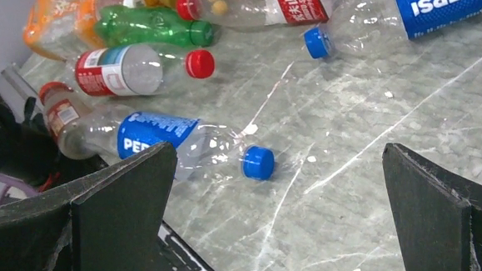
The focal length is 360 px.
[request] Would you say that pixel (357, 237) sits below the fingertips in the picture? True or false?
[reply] True
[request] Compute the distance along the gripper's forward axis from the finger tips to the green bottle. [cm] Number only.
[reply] 29.2
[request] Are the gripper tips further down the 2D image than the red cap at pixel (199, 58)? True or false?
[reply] True
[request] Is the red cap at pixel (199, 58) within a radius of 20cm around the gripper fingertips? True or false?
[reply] False
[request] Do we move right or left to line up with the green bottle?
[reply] left
